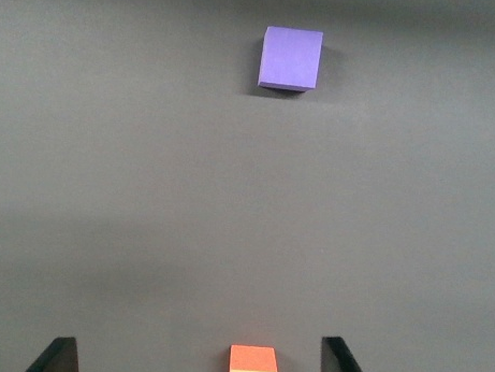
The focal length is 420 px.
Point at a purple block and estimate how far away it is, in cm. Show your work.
Location: (291, 57)
Opposite edges: (286, 88), (294, 29)
Size in pixels = √((294 − 286)² + (88 − 29)²) = 60 px
Real size ≈ 6.4 cm
Distance = focal length × real size ÷ size in pixels = 420 × 6.4 ÷ 60 = 44.8 cm
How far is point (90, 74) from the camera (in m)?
0.528
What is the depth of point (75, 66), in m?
0.527
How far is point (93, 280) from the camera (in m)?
0.578
